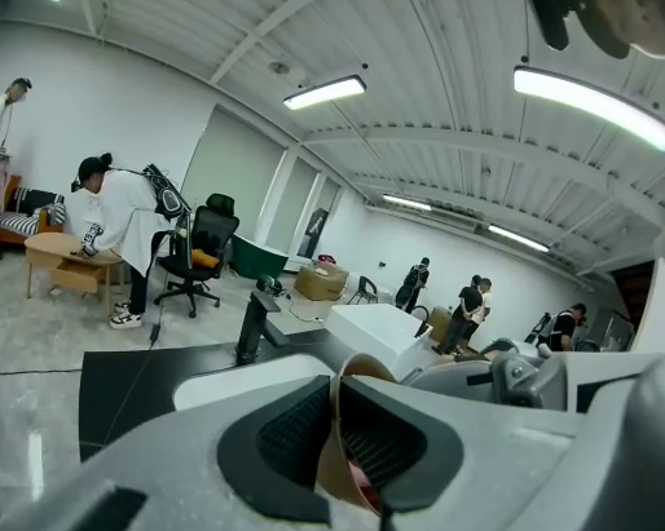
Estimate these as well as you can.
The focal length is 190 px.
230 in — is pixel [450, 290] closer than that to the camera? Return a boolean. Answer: true
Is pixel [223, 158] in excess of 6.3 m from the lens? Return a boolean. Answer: false
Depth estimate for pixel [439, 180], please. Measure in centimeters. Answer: 325.5 cm
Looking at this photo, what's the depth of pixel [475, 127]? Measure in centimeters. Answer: 163.6 cm
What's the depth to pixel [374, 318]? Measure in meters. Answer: 1.865 m
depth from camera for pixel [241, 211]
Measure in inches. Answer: 134.8 in
